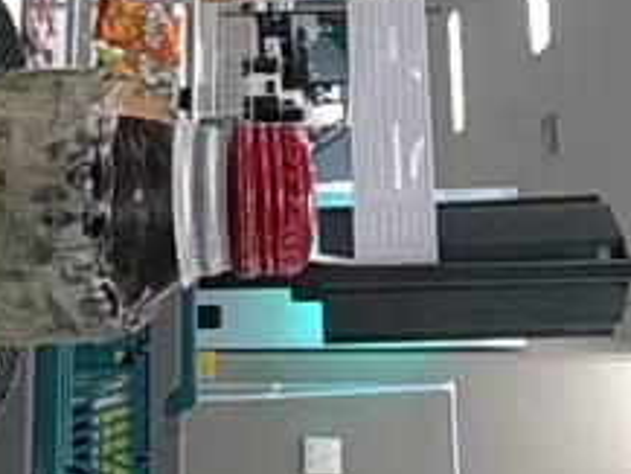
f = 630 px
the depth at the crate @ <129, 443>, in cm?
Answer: 54.1 centimeters
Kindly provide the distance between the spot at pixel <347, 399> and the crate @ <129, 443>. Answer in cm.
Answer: 176.2 centimeters
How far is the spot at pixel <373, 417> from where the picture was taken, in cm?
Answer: 223.2 centimeters
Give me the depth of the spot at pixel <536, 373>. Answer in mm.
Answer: 2229 millimeters
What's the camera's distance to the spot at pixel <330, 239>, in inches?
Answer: 61.6 inches
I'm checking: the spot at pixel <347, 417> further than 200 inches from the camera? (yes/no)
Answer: no
